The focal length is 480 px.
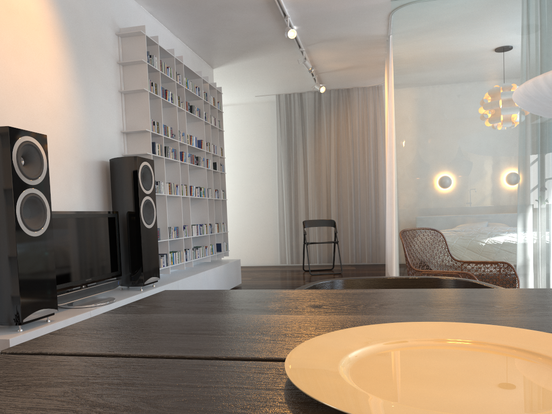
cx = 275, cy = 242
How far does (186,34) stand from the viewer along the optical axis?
502 cm

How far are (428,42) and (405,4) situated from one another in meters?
0.42

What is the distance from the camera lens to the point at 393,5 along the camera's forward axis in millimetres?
4384

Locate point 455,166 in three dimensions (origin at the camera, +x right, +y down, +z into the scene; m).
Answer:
(1.64, -0.70, 4.36)

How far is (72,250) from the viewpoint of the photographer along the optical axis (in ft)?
9.66

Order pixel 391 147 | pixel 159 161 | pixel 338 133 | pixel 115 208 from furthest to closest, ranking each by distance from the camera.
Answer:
1. pixel 338 133
2. pixel 391 147
3. pixel 159 161
4. pixel 115 208

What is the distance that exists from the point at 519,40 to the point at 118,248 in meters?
3.82

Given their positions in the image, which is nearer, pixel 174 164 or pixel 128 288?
pixel 128 288

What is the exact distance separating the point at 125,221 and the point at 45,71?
1.12 m

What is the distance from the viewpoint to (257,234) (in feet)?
26.8

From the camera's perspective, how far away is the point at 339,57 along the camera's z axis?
19.5 feet

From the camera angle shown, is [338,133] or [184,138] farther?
[338,133]

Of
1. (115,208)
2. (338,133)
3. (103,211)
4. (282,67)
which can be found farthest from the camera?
(338,133)

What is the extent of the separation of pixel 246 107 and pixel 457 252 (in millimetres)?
4889

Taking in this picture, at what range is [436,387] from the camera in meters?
0.47

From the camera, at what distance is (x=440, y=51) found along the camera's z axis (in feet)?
14.2

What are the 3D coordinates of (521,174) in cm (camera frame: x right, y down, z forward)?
(218, -61, 425)

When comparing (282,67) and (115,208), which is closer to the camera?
(115,208)

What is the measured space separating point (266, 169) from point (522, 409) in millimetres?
7808

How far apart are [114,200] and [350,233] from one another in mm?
4558

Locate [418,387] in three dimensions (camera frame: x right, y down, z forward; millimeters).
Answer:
(139, 142, 466)

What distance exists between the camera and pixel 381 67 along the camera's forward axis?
6392 mm

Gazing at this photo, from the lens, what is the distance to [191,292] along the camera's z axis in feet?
3.72
